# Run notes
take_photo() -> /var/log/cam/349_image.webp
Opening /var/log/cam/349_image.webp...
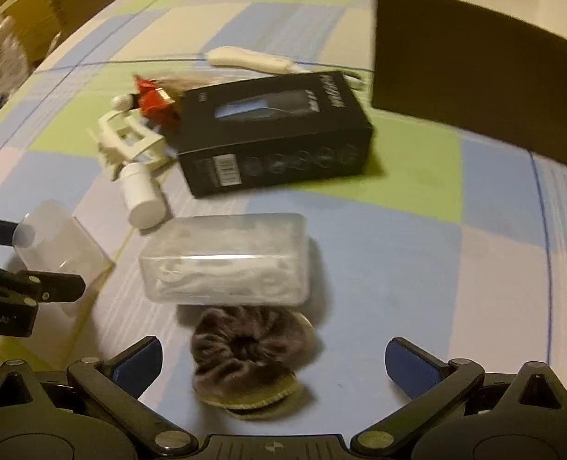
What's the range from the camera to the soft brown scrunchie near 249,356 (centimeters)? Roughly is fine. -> 15
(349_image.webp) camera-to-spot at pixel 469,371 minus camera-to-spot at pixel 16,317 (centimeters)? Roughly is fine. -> -4
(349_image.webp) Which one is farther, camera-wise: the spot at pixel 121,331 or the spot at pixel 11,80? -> spot at pixel 11,80
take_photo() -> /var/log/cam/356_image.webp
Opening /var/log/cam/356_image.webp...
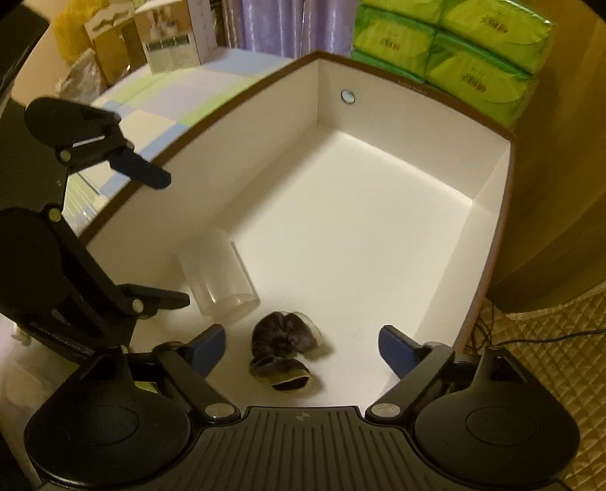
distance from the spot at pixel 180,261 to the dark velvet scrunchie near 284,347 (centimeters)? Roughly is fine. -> 15
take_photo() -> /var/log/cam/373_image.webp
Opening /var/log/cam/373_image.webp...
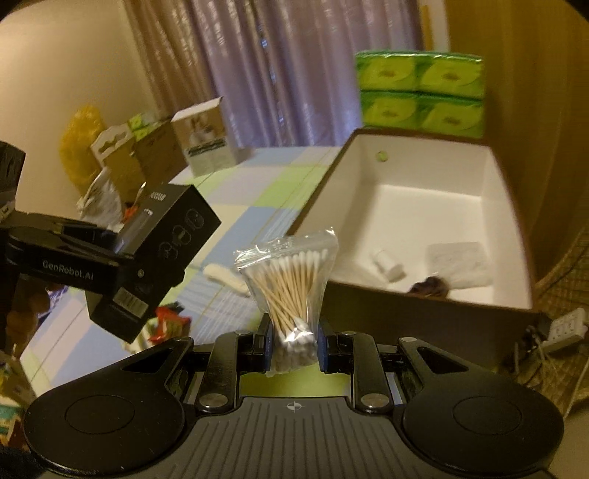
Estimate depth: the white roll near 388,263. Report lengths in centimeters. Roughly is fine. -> 34
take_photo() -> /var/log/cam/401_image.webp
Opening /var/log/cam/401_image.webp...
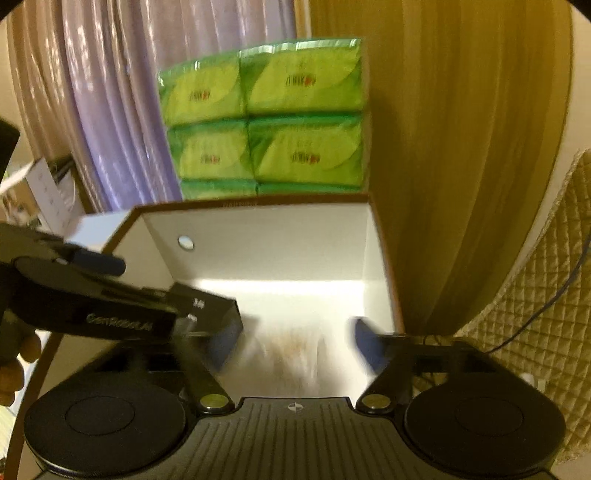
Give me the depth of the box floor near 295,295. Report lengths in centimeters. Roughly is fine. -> 31
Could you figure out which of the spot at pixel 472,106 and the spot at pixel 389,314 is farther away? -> spot at pixel 472,106
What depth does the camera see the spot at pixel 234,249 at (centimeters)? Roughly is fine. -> 30
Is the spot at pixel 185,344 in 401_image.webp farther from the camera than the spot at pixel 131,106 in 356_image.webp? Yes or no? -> no
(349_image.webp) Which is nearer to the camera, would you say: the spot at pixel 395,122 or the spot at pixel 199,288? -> spot at pixel 199,288
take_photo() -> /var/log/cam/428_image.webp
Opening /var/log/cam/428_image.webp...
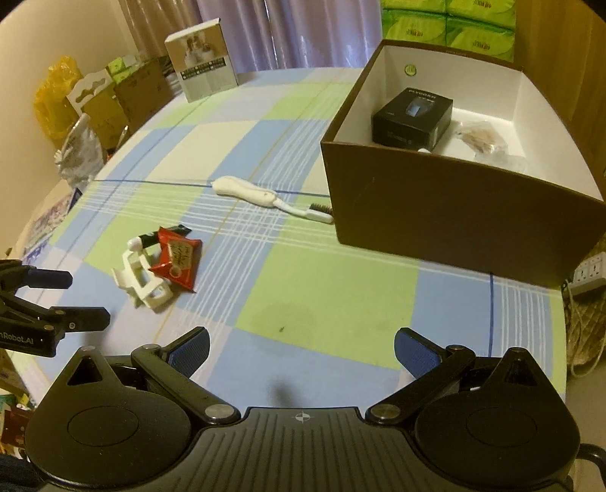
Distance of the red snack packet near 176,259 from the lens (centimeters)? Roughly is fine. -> 27
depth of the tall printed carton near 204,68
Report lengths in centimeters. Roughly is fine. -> 52
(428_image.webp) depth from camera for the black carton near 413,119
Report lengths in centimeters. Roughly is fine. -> 31
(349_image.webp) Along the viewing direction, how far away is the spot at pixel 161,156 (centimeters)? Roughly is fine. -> 26
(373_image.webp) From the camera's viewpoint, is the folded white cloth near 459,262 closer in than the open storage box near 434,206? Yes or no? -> yes
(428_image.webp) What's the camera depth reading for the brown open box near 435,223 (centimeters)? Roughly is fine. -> 21
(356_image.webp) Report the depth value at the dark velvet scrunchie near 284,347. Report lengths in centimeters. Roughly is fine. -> 21
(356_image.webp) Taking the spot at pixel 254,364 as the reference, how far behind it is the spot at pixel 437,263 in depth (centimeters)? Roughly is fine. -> 7
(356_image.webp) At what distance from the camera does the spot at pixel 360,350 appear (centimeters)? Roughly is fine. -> 24
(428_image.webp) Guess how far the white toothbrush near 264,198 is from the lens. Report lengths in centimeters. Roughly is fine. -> 32
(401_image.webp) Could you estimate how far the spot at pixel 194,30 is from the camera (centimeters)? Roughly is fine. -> 84
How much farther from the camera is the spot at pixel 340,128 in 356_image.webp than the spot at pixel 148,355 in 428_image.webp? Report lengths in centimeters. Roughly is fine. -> 28
